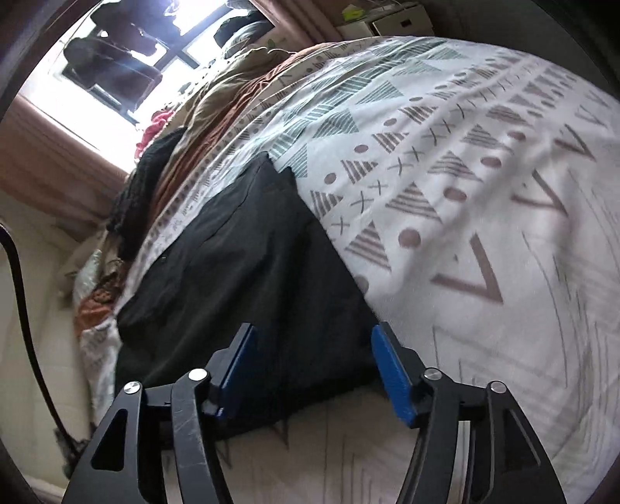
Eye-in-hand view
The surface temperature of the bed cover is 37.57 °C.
[request] Give me the range from the camera to the surface at (374,192). A rough figure will do.
[reply] 185 mm
[request] What's the camera depth reading for the point at (310,392)? A rough figure will do.
[reply] 135 mm
[request] What's the camera depth reading for the surface at (357,438)? A rough figure will do.
[reply] 114 mm
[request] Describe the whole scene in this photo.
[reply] A black gripper with blue finger pads is held over a bed with a pale cover printed with geometric shapes. A dark piece of fabric lies on the bed, with more rumpled fabrics along its side. In the background, dark clothes hang in front of a bright window with curtains.
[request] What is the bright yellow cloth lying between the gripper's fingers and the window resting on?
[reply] The cloth there is black, not yellow, and it lies on a patterned white bedspread.
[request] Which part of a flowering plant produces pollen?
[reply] The anther, part of the stamen
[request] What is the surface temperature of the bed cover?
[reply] The bed cover's surface temperature is 37.57 °C.
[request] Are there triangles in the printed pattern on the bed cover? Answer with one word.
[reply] Yes
